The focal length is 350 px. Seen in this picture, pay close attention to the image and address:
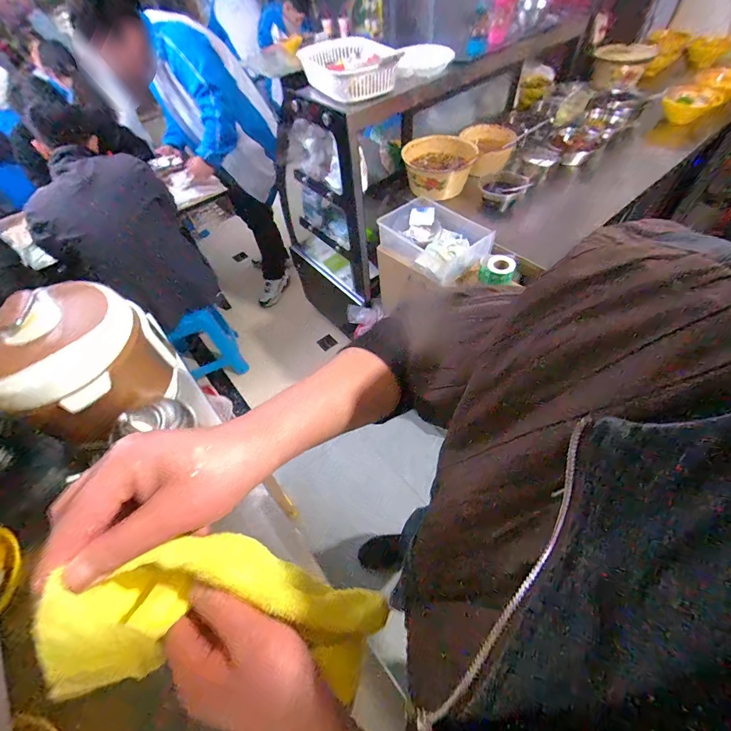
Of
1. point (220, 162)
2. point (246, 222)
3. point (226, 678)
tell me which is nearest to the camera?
point (226, 678)

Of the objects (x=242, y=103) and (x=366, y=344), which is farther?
(x=242, y=103)

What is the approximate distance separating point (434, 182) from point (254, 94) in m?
1.16

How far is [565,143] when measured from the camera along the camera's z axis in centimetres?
127.9

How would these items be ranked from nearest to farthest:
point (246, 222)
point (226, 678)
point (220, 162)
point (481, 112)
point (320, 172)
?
point (226, 678) < point (320, 172) < point (481, 112) < point (220, 162) < point (246, 222)

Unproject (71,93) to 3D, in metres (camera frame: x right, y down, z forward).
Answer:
(-1.647, -1.524, 1.977)

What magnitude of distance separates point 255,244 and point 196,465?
2.12m

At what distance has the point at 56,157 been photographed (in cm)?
125.7

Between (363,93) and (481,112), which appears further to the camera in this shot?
(481,112)

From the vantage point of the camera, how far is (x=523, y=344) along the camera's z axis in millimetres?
216

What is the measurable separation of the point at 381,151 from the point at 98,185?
1.09 metres

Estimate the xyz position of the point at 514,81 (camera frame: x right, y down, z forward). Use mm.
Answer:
(606, -1152, 1432)

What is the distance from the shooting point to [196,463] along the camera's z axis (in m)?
0.21

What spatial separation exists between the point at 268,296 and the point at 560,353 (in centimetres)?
217.0

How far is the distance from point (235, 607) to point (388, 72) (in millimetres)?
1312

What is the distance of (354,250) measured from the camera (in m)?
1.45

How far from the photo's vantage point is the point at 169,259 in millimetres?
1676

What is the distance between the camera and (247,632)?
0.778 ft

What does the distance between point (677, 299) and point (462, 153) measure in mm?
1255

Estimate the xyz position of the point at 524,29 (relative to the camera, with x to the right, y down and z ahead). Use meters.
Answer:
(0.613, -1.295, 1.361)

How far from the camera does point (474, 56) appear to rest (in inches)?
48.81

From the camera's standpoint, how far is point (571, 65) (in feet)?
4.87

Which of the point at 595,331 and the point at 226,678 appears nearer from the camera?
the point at 595,331
